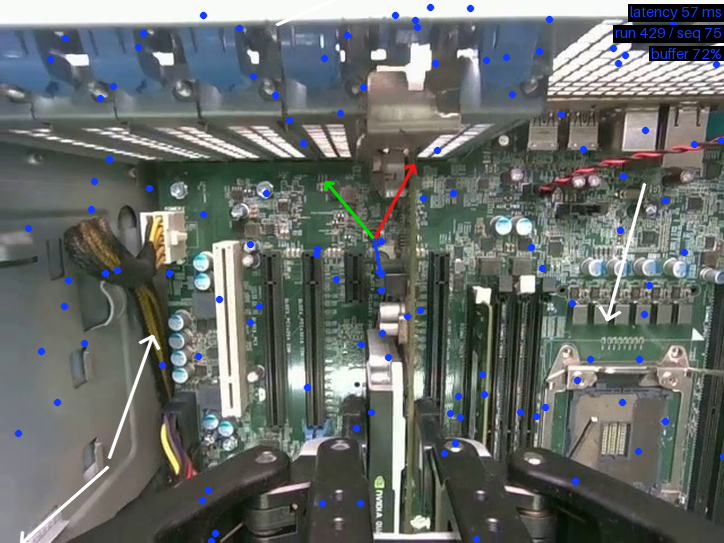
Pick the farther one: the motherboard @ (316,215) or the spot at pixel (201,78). the motherboard @ (316,215)
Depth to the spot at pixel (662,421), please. 0.231 meters
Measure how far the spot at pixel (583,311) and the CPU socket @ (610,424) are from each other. 0.066 meters
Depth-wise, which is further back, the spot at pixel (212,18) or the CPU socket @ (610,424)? the CPU socket @ (610,424)
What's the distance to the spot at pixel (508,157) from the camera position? 0.212 meters
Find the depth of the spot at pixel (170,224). 0.199 meters
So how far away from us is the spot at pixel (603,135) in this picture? 0.199 meters
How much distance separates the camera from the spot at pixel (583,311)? 0.217 meters
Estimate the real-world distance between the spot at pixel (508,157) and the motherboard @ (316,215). 0.096 meters
